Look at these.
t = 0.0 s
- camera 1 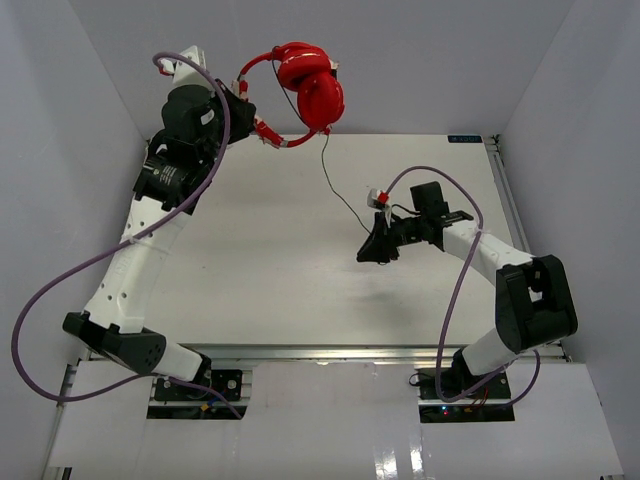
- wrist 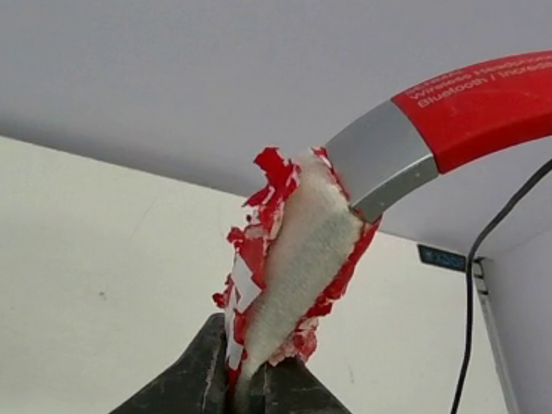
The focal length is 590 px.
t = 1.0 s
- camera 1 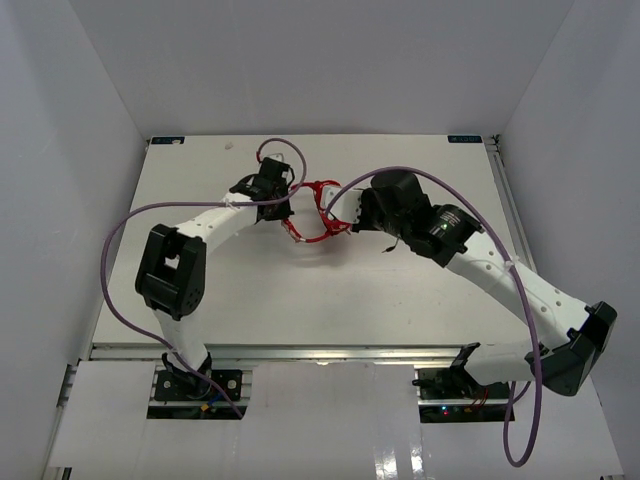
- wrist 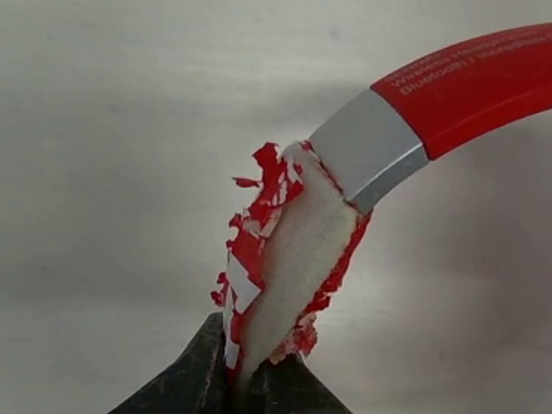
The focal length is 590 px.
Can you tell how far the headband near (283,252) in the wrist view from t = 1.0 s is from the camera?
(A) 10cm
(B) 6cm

(A) 10cm

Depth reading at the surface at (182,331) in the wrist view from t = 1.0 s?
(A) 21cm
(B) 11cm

(A) 21cm

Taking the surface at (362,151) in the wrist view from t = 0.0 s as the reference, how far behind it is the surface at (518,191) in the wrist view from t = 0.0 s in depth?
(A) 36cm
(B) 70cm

(B) 70cm

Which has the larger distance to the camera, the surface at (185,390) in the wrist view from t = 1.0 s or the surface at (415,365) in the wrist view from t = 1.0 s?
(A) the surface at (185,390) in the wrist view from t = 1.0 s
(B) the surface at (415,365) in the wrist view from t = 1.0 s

(B) the surface at (415,365) in the wrist view from t = 1.0 s

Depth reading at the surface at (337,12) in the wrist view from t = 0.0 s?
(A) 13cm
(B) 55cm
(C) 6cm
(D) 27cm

(B) 55cm

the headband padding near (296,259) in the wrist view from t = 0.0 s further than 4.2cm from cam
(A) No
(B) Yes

(B) Yes

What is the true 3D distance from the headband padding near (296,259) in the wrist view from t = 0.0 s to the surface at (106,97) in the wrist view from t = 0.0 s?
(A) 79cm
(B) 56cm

(B) 56cm

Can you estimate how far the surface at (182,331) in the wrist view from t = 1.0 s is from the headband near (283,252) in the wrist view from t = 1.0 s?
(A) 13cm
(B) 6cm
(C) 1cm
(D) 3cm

(A) 13cm

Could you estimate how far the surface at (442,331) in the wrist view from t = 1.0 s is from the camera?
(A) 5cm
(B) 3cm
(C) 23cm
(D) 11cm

(C) 23cm

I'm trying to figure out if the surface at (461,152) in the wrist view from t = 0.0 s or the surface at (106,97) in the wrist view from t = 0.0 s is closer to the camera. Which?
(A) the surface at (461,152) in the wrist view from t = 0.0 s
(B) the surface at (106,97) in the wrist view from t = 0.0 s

(A) the surface at (461,152) in the wrist view from t = 0.0 s

